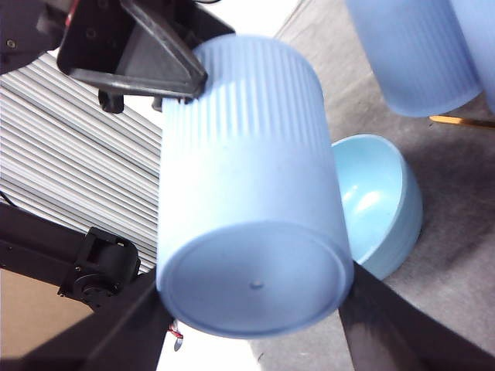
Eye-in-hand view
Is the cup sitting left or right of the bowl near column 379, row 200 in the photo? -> Left.
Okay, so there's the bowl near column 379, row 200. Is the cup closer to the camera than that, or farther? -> Closer.
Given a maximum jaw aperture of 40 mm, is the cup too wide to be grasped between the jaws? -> Yes.
